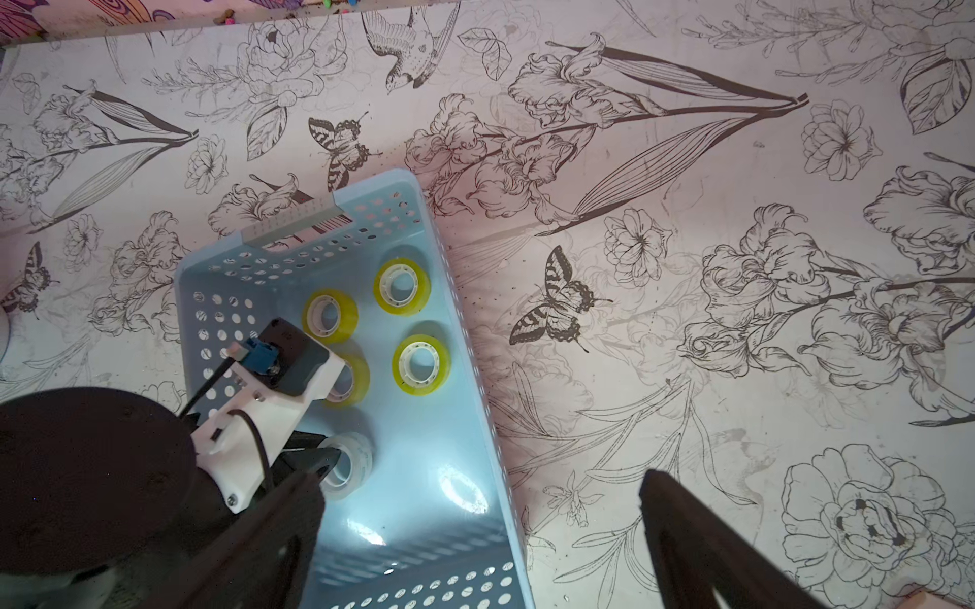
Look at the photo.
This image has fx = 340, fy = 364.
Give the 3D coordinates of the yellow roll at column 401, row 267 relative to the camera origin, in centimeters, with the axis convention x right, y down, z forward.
(-7.1, -2.8, 31.2)
